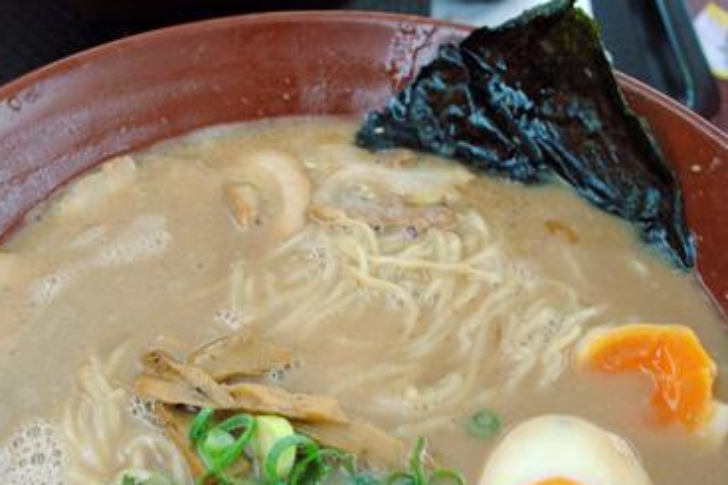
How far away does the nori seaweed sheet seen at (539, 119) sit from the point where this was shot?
About 411 mm from the camera.
